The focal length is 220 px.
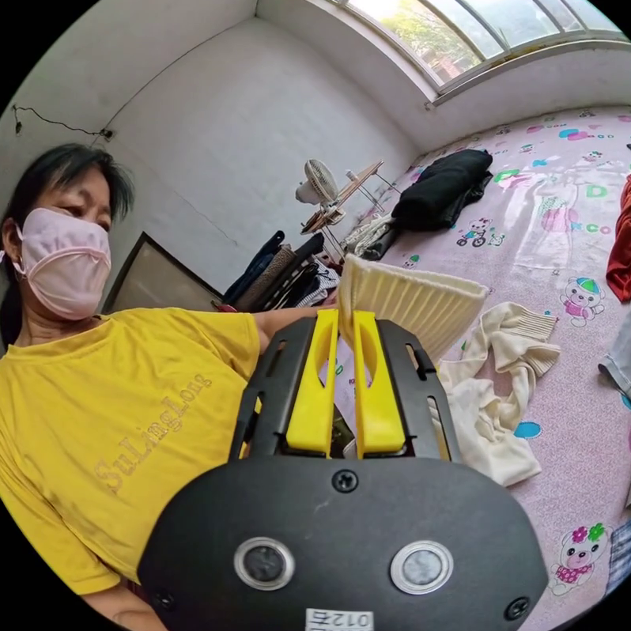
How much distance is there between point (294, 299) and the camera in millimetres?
873

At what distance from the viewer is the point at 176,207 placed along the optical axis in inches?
58.12

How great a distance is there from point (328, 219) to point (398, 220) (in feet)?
1.263

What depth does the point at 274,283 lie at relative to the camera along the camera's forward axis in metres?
0.855

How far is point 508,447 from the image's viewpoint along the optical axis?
0.264 m

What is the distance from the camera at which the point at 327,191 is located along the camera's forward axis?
0.961 m

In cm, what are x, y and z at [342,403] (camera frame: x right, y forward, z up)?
(8.8, 71.0, -29.7)

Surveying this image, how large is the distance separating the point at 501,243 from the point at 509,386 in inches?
19.40

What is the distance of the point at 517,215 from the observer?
0.530 metres

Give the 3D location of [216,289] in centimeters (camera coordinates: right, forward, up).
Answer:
(-83.7, 176.5, 21.5)

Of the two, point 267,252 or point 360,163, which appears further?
point 360,163

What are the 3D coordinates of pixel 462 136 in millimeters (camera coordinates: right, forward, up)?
(1259, 1280, 1590)

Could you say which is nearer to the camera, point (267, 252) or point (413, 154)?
point (267, 252)

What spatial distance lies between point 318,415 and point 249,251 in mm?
1849

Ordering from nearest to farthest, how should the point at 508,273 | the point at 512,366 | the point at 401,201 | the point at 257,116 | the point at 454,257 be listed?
the point at 512,366 → the point at 508,273 → the point at 454,257 → the point at 401,201 → the point at 257,116

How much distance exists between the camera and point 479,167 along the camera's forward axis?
0.746m

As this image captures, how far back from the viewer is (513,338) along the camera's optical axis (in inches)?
13.69

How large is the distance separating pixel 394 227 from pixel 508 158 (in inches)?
31.31

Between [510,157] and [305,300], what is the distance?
133.2 cm

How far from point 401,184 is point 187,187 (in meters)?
1.840

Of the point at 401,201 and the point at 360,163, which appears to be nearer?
the point at 401,201

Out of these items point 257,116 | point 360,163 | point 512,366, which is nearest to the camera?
point 512,366

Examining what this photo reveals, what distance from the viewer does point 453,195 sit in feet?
2.580
